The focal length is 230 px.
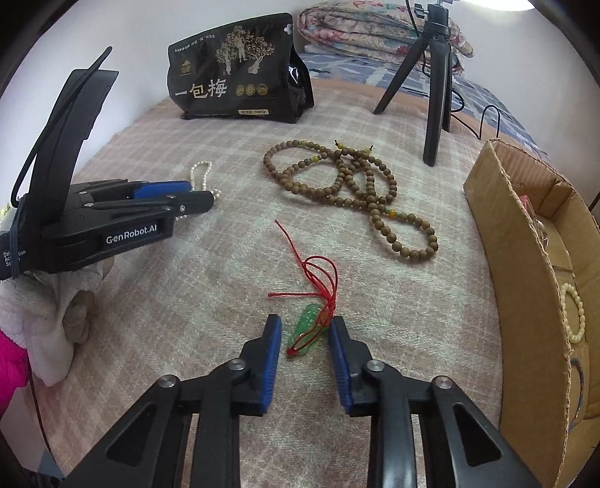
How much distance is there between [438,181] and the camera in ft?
0.607

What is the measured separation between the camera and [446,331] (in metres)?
0.114

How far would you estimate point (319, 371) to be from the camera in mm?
110

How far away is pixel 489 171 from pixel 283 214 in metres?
0.165

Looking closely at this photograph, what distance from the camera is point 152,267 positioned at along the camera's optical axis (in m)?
0.150

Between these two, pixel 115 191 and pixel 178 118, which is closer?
pixel 115 191

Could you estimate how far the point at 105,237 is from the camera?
0.264 feet

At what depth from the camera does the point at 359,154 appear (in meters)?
0.190

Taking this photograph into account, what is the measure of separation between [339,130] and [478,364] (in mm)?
263

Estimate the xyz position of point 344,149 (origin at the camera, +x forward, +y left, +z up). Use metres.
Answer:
(0.191, -0.039, 0.101)

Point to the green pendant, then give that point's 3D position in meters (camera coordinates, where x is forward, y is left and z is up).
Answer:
[308,327], at (0.122, -0.004, -0.036)

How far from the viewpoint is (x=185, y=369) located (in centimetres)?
11.1

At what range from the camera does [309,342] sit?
0.118 metres

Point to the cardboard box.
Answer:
(525,270)

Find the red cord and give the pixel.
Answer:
[319,270]

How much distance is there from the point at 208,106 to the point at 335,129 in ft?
0.663

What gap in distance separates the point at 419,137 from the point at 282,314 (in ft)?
0.871

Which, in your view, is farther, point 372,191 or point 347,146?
point 347,146

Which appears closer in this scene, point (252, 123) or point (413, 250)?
point (413, 250)

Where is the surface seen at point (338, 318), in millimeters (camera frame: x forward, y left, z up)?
(117, -19, -30)
